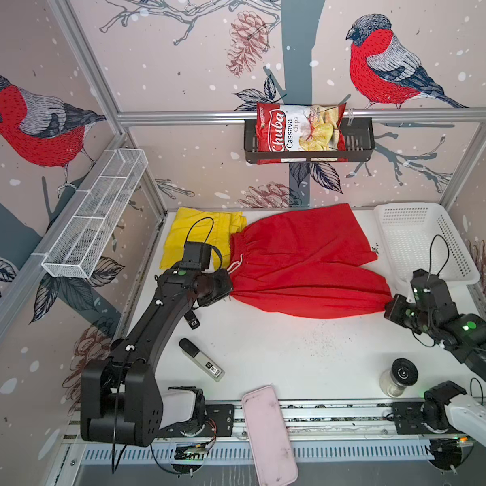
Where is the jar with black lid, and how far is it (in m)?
(402, 373), 0.713 m
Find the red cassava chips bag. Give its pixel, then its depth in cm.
(281, 128), 90.9 cm
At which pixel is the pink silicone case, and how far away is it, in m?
(271, 443), 0.693 m
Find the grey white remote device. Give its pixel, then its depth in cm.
(212, 369), 79.8 cm
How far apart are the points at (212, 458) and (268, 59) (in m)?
1.07
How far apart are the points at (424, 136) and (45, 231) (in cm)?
117.2
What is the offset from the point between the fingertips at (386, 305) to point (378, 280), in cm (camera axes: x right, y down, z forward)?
1.6, -4.9, 12.7
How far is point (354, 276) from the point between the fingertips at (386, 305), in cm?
14.5
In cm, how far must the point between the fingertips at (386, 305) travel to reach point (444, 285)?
23.8
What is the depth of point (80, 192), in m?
0.79
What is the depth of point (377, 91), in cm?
94.2
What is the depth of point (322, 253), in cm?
108.8
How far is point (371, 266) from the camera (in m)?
1.05
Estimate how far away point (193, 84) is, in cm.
91.8
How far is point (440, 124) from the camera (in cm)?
102.6
